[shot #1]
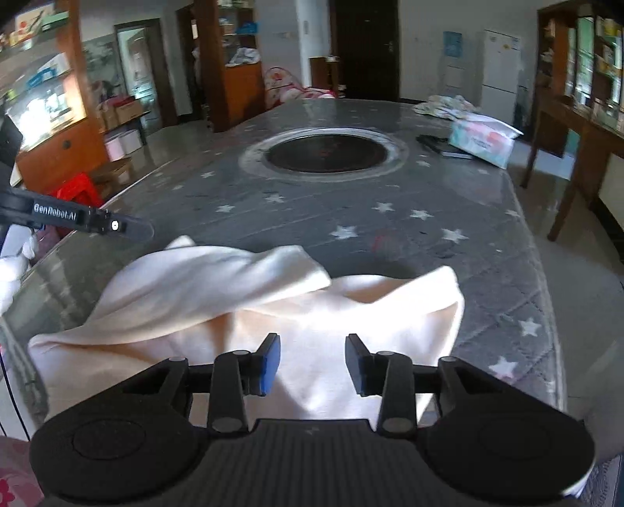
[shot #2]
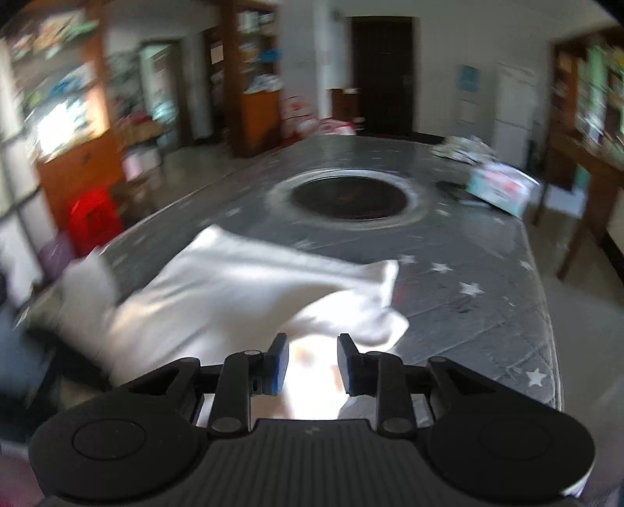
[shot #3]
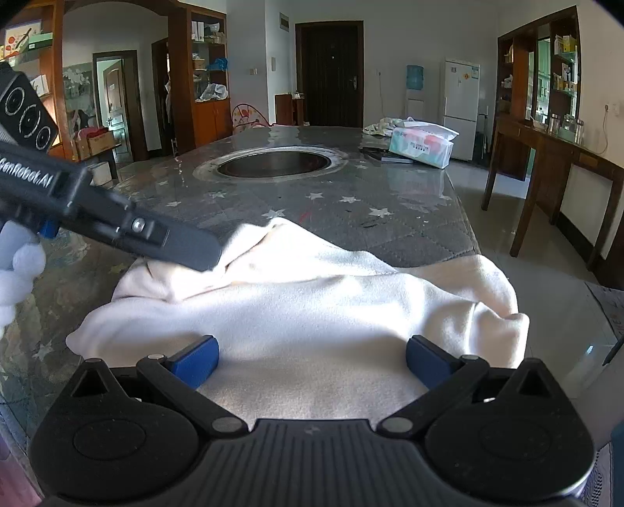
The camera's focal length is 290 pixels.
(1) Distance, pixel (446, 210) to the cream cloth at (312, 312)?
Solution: I get 0.28m.
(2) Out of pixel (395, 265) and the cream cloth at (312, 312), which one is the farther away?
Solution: That would be pixel (395, 265).
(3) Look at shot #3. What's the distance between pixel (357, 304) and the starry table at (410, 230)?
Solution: Estimated: 0.17m.
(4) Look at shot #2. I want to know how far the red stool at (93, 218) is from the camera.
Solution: The red stool at (93, 218) sits about 1.41m away.
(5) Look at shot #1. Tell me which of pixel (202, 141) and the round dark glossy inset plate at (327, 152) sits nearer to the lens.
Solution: It looks like the round dark glossy inset plate at (327, 152) is nearer.
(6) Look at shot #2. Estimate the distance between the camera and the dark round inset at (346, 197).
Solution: 0.54m.
